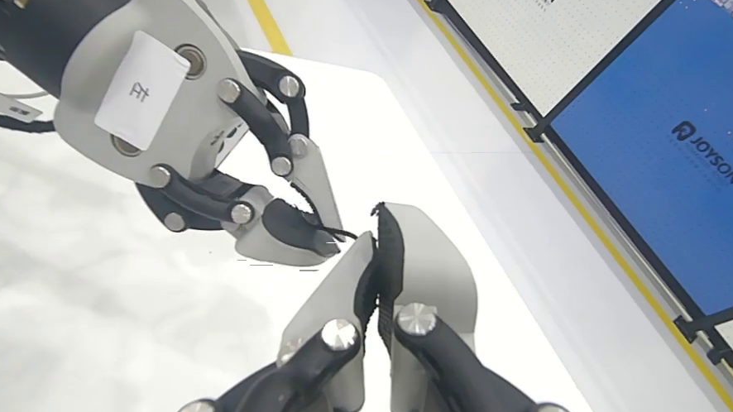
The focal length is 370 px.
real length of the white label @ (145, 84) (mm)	39
